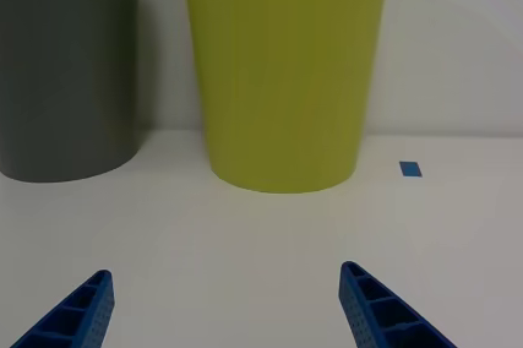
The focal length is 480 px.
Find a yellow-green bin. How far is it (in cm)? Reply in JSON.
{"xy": [284, 50], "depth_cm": 40.8}
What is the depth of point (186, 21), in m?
0.594
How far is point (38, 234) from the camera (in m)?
0.403
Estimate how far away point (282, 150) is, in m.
0.448
